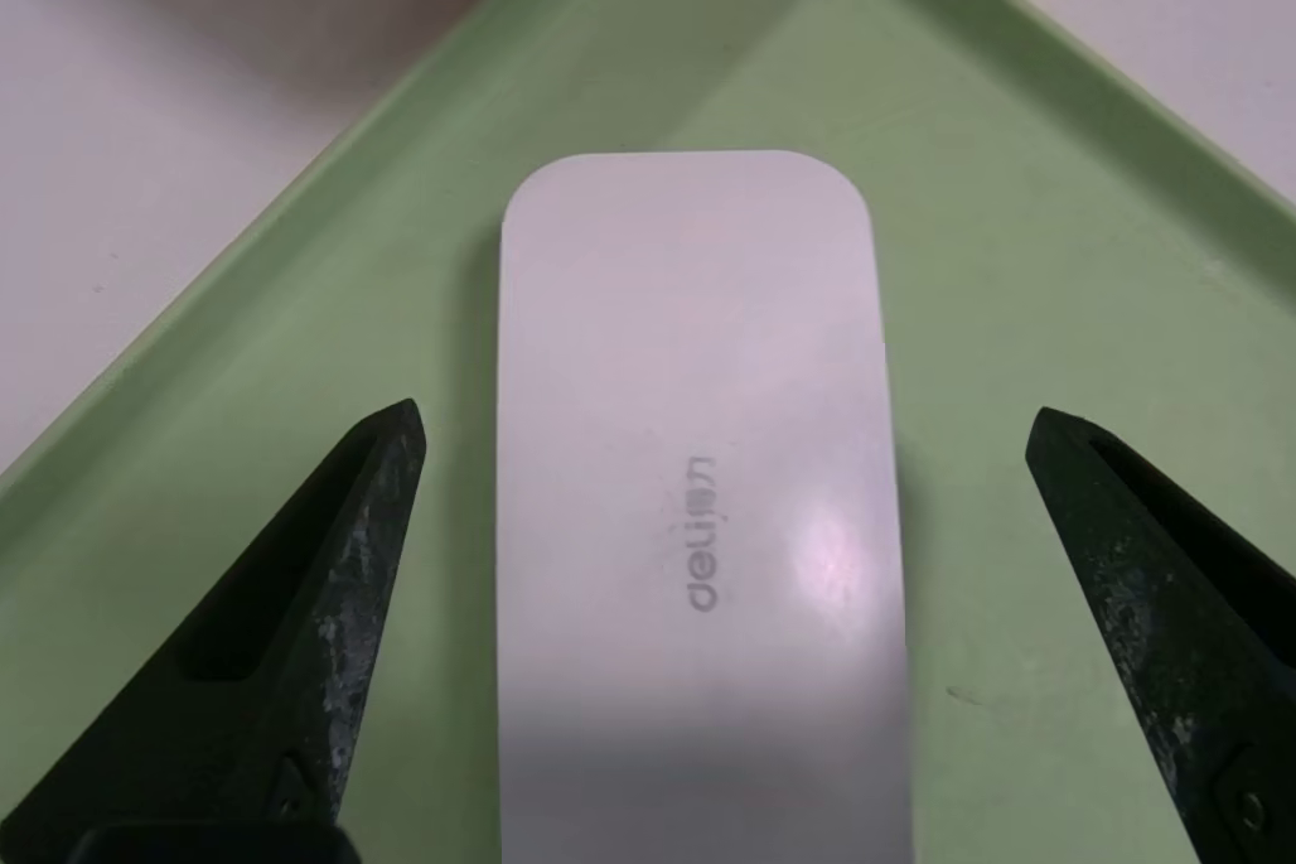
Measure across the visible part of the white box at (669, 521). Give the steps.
True size ≈ 6.0 cm
Endpoints: (497, 525), (899, 518)
Size in the image = sqrt((899 - 497)^2 + (525 - 518)^2) = 402 px
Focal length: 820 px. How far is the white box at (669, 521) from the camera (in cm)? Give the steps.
Distance = focal length * true size / size in the image = 820 * 6.0 / 402 = 12.2 cm
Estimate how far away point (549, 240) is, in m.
0.130
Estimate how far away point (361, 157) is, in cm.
15.7
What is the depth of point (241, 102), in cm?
16.7
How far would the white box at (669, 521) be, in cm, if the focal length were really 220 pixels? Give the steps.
Distance = focal length * true size / size in the image = 220 * 6.0 / 402 = 3.3 cm
